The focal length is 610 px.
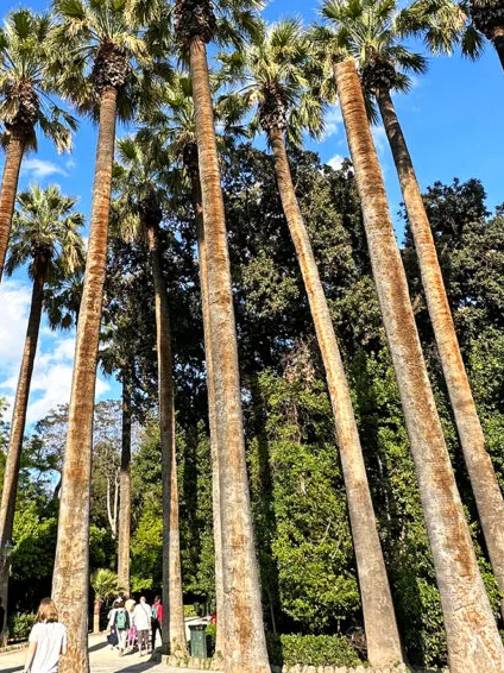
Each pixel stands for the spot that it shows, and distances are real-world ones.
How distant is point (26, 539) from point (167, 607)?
7.70 metres

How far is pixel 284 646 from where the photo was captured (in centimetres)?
1719

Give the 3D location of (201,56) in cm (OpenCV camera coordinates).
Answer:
(-116, -651, 1337)

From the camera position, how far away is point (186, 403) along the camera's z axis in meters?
26.6

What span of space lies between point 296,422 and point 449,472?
1143 cm

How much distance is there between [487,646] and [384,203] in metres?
7.12

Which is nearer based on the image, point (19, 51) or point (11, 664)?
point (19, 51)

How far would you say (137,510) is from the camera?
37.8 meters

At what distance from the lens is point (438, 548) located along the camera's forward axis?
32.5ft

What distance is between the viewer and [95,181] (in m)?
13.8

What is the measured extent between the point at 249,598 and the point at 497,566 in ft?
23.2

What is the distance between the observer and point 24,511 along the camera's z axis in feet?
83.1

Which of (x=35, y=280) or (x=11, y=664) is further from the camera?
(x=35, y=280)

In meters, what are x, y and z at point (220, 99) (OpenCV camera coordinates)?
(-1.05, -8.03, 19.69)

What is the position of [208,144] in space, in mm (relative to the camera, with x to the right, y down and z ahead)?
(-920, -4094, 12527)

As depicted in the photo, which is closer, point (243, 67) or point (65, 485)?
point (65, 485)

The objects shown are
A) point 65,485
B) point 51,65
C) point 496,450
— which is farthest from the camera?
point 496,450

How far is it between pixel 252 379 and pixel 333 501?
20.0 feet

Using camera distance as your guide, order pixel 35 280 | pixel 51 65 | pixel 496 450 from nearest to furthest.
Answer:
1. pixel 51 65
2. pixel 496 450
3. pixel 35 280

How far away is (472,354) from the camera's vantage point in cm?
1941

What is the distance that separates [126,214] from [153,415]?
10.1m

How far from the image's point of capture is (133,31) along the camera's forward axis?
14460 mm

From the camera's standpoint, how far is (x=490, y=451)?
1796 centimetres
